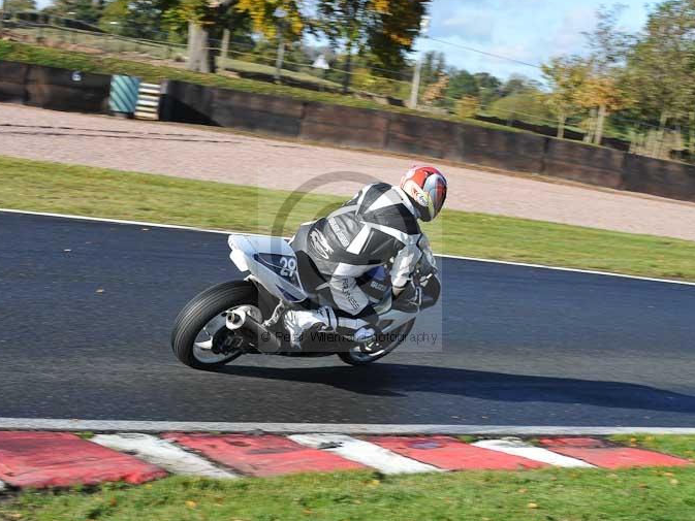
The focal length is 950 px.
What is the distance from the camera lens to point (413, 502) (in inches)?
177

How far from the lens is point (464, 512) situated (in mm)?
4433

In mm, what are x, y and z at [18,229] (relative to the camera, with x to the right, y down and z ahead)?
(-3634, -342, 10447)

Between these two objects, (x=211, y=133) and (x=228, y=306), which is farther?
(x=211, y=133)

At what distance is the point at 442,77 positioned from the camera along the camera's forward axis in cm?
3986

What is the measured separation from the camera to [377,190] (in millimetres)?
6456

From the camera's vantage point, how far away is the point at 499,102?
4051cm

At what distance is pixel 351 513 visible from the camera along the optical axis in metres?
4.27

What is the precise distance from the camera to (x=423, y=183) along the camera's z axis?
6303mm

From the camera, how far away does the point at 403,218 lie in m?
6.35

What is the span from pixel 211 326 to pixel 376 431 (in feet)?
4.66

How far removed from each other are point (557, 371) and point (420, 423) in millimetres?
2316

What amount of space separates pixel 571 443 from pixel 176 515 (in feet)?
10.7

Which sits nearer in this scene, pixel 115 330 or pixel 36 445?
pixel 36 445

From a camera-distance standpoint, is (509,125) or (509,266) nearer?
(509,266)

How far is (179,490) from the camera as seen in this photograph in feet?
14.1

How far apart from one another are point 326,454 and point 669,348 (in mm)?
5780

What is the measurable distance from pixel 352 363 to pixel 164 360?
1.54 meters

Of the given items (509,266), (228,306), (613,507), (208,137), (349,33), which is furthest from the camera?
(349,33)

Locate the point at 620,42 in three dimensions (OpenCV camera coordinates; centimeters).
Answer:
(1350, -1079, 4680)

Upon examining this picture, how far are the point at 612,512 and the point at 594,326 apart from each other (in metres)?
5.79

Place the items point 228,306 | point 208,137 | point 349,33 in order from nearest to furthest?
point 228,306 < point 208,137 < point 349,33

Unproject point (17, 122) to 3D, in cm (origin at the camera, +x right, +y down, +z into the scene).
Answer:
(-748, -313, 2143)
